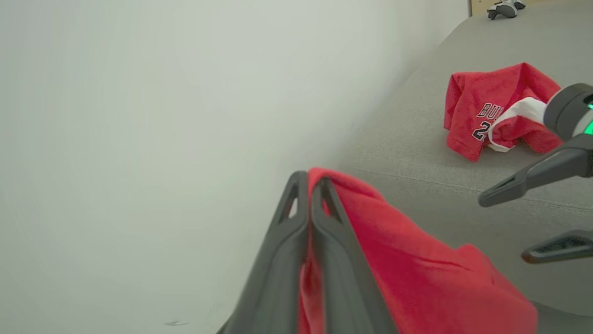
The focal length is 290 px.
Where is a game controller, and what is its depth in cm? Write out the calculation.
Pixel: (507, 8)
Edges: (490, 19), (519, 0)
Apparent size = √((519 - 490)² + (19 - 0)²) = 35 px
Physical size ≈ 13.8 cm
Distance from the camera = focal length · physical size / apparent size = 290 · 13.8 / 35 = 114.3 cm
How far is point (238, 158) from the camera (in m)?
0.803
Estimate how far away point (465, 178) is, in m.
0.544
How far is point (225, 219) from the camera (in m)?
0.801
